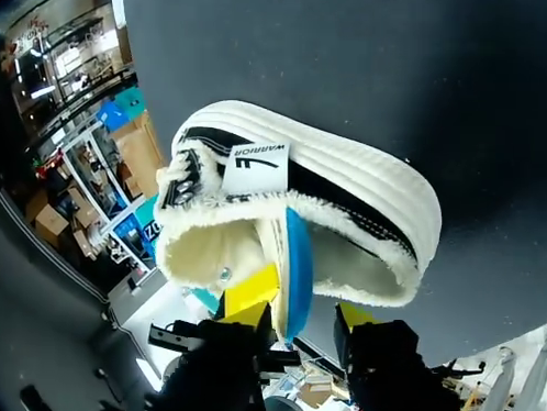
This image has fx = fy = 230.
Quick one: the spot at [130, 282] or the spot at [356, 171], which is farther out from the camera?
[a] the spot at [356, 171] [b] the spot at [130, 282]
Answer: [b]
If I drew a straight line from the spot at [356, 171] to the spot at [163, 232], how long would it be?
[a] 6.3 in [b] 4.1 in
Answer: [b]
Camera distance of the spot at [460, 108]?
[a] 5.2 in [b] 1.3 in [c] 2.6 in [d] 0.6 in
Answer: [c]
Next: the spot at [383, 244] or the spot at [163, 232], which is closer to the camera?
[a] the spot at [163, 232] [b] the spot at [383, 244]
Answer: [b]
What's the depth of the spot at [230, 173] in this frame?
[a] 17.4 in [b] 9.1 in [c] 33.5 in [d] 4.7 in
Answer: [d]
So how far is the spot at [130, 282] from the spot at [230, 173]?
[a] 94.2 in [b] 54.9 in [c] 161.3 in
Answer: [c]
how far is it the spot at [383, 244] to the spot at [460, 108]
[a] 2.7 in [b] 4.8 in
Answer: [a]
